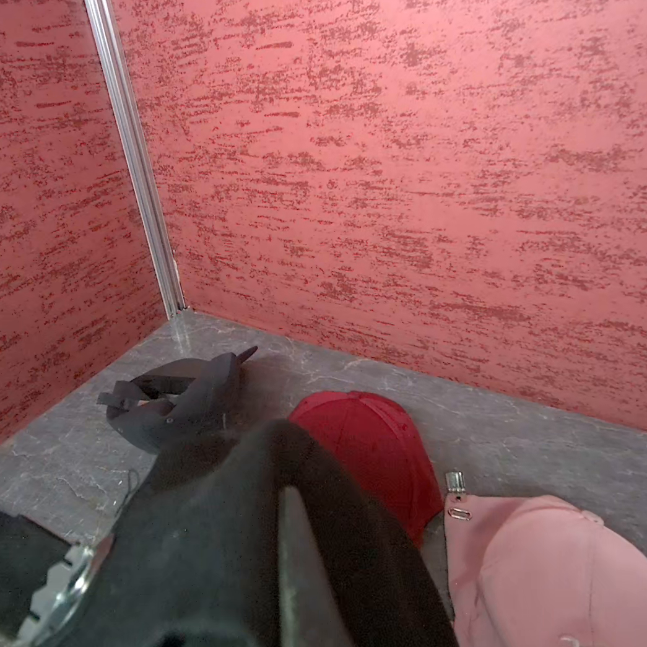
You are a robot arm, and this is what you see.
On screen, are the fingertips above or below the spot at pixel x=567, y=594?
In the picture, the fingertips are above the spot at pixel x=567, y=594.

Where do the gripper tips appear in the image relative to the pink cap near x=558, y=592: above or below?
The gripper tips appear above the pink cap near x=558, y=592 in the image.

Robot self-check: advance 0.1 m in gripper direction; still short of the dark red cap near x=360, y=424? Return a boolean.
true

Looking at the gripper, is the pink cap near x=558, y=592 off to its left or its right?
Right, judging by the image.

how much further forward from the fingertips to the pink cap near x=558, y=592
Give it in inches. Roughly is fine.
Around 5 in to go.

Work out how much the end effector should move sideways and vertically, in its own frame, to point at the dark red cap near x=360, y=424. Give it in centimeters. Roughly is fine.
It's 9 cm to the right and 24 cm down.

